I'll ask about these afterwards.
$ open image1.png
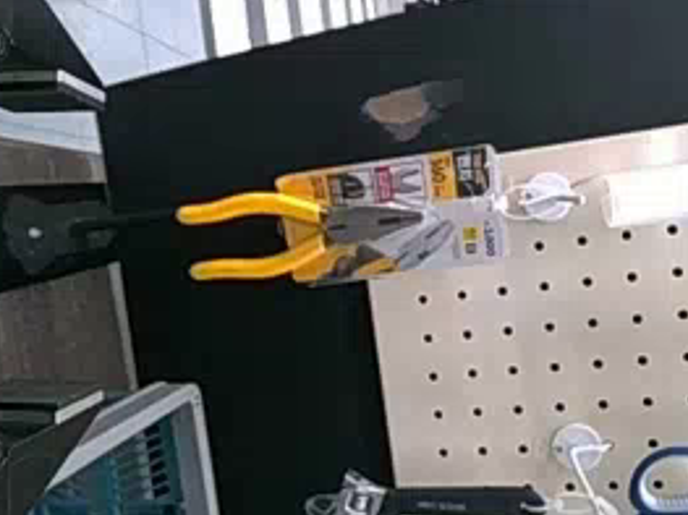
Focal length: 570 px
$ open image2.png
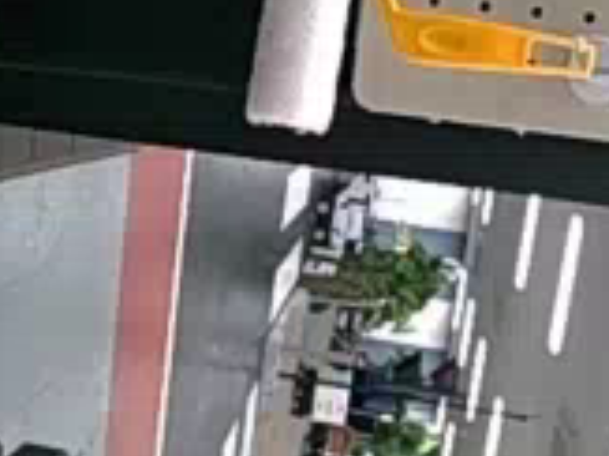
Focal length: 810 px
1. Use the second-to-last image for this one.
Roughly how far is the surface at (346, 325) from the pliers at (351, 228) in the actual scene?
~17.9 cm
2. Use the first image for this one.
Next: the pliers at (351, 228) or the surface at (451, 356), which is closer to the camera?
The pliers at (351, 228)
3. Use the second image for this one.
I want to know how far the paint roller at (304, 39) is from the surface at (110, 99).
~18.4 cm
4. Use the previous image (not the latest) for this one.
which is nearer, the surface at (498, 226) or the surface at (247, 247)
The surface at (498, 226)
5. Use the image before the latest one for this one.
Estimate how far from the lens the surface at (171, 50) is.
~207.2 cm
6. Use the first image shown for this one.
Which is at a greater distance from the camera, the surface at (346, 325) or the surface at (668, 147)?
The surface at (346, 325)
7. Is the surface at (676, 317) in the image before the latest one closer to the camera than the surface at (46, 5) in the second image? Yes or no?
Yes
